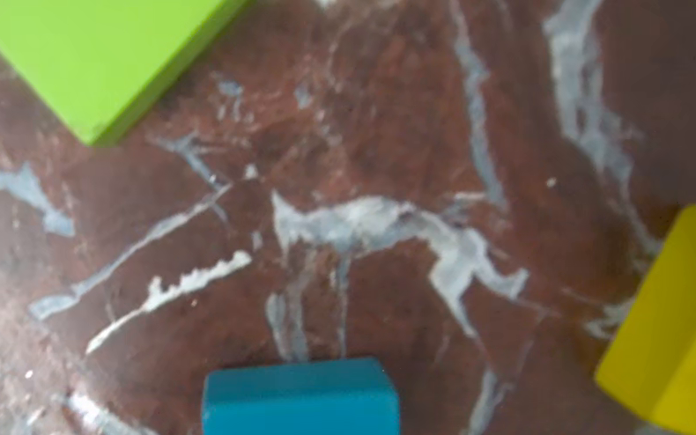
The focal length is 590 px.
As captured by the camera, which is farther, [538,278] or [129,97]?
[538,278]

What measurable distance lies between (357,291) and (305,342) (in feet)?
0.04

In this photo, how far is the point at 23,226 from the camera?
89 millimetres

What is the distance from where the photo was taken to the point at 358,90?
9.6cm

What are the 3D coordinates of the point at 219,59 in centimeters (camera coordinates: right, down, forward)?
(-2.0, -2.2, 9.1)

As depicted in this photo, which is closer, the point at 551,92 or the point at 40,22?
the point at 40,22

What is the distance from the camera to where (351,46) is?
9.5cm

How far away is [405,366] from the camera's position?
10.5 cm

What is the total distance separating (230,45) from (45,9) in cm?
2.7

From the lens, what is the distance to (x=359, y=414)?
8.9 cm

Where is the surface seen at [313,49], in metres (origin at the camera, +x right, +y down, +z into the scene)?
(-0.006, -0.023, 0.094)

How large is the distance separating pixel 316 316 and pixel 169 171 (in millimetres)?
33

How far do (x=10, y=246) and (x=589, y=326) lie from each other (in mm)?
97

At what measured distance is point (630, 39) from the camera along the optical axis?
4.04 inches

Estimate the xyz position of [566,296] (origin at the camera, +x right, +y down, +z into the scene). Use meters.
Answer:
(0.034, 0.013, 0.107)

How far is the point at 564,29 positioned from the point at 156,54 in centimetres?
6.1

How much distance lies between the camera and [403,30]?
0.10 metres

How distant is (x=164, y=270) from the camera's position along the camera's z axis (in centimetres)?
9.4

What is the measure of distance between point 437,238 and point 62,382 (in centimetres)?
6.8

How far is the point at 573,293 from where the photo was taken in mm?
108

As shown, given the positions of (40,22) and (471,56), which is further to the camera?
(471,56)
